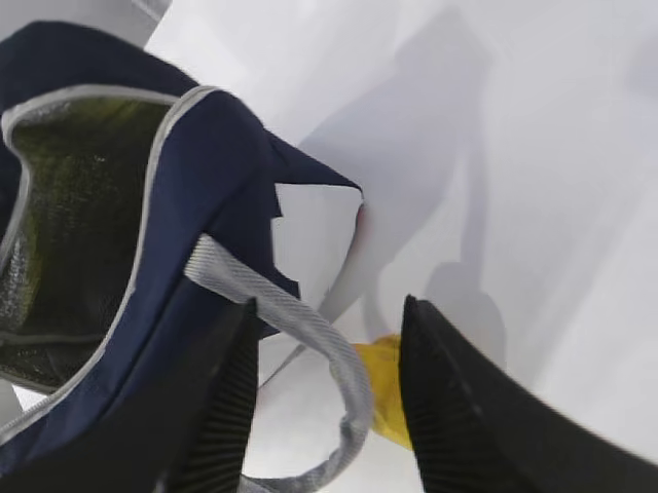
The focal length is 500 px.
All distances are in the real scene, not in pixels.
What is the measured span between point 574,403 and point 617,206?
0.387ft

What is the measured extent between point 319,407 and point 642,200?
24.6 cm

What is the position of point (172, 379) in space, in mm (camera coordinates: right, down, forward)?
(-26, 25, 84)

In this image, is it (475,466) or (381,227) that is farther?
(381,227)

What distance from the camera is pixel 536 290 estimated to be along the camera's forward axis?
31.2 cm

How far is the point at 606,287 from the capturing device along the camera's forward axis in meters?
0.293

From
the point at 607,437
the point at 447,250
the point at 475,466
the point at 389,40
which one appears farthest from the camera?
the point at 389,40

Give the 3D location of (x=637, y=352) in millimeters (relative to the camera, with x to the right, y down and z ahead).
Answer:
(166, 67, 275)

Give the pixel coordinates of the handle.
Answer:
(308, 329)

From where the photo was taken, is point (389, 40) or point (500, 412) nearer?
point (500, 412)

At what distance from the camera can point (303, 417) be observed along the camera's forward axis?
1.191ft

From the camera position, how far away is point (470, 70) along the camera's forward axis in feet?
1.280

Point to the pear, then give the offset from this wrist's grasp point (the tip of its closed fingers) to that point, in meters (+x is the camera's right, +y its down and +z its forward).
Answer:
(382, 386), offset (0.030, 0.061, 0.156)

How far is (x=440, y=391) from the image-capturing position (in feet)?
0.288

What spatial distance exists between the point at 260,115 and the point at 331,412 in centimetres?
28.8

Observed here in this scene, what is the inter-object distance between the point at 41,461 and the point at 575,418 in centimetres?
28.6

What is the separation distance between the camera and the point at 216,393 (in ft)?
0.273

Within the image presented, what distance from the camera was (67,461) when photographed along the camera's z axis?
0.062 meters

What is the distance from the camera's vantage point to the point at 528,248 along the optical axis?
323 millimetres
